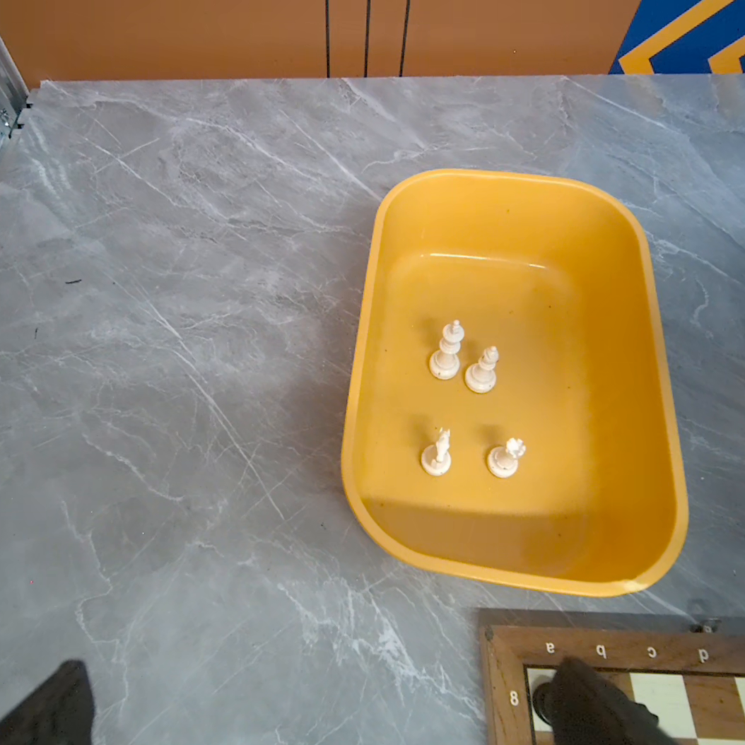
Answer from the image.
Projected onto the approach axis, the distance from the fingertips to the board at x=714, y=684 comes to 9 centimeters.
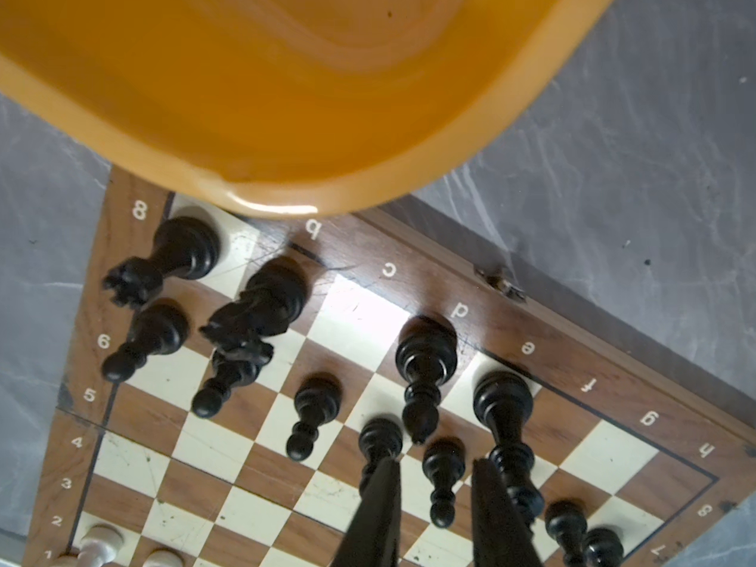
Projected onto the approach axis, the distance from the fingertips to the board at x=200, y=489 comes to 4 centimeters.
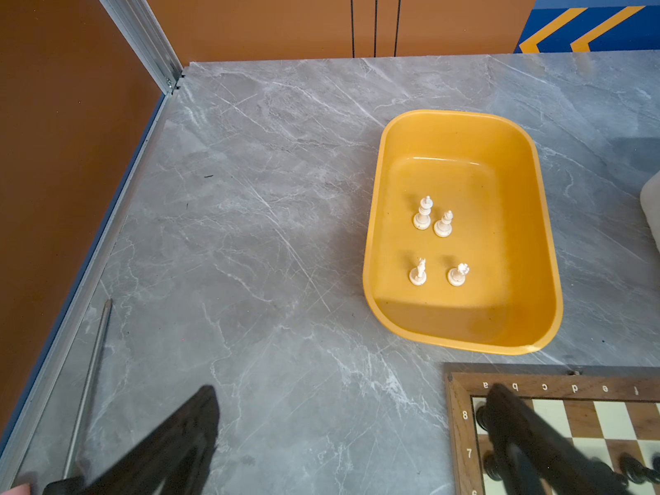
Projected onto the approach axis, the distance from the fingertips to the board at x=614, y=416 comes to 8 centimeters.
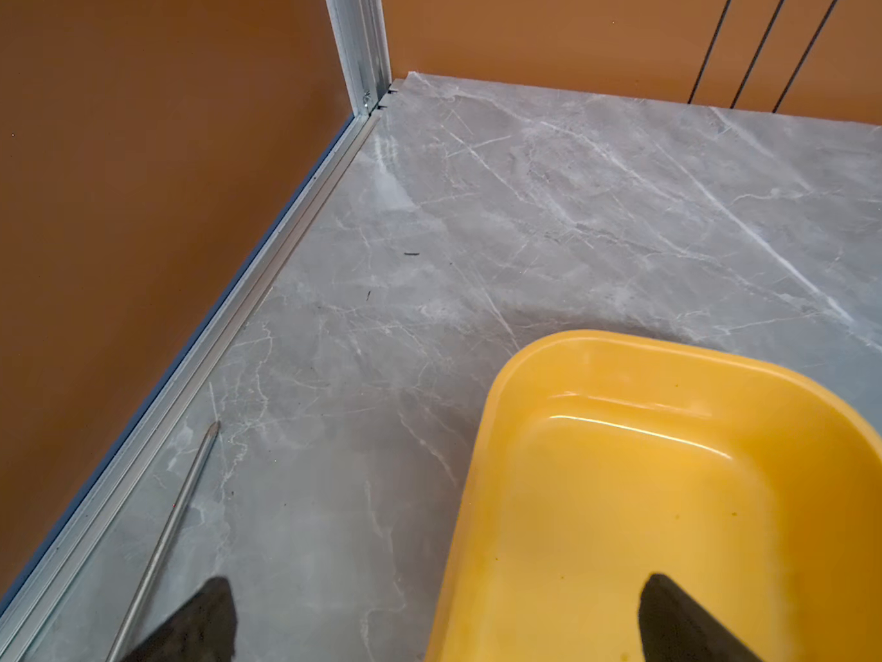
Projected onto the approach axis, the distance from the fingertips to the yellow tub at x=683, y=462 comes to 13 centimeters.
